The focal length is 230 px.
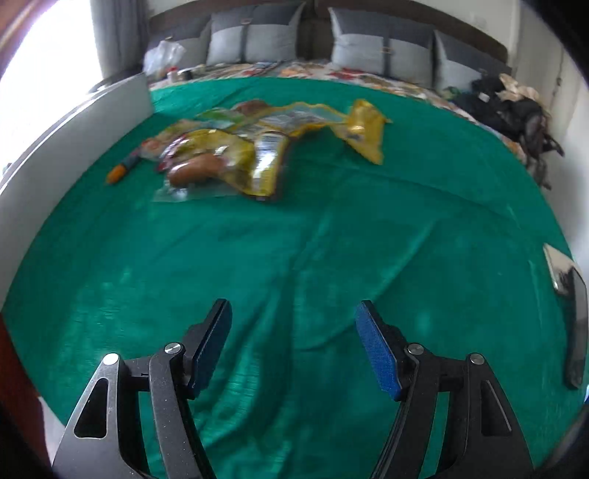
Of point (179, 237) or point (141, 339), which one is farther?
point (179, 237)

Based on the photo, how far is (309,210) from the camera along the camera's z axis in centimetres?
17.3

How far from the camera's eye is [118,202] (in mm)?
187

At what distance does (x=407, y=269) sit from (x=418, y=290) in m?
0.017

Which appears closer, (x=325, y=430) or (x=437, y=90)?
(x=325, y=430)

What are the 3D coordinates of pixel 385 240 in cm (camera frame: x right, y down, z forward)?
(6.9, -0.2, 15.6)

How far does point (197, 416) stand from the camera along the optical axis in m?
0.087

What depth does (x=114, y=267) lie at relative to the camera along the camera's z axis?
0.463 feet

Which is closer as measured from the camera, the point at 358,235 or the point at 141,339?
the point at 141,339

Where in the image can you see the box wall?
(74, 125)

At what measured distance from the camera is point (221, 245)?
0.504 feet

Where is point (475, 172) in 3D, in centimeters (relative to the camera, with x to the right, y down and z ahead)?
(25.1, -9.6, 22.1)

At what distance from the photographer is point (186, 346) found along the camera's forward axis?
7.1 centimetres

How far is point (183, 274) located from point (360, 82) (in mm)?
924

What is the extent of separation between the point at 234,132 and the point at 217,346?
0.201m

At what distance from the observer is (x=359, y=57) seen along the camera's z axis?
2.647ft

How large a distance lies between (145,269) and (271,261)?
0.095 meters

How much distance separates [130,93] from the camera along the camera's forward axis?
275 mm
